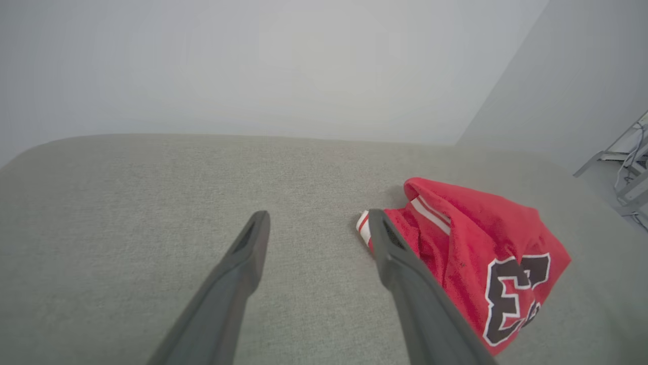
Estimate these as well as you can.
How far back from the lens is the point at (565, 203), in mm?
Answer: Around 401 millimeters.
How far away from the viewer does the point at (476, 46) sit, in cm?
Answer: 56.0 centimeters.
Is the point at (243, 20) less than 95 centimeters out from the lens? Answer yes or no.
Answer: Yes.
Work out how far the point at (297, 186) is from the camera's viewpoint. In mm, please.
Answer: 325 millimeters or so.
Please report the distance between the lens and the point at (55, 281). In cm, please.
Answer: The point at (55, 281) sits about 21.0 centimeters away.
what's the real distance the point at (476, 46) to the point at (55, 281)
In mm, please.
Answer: 803 millimeters
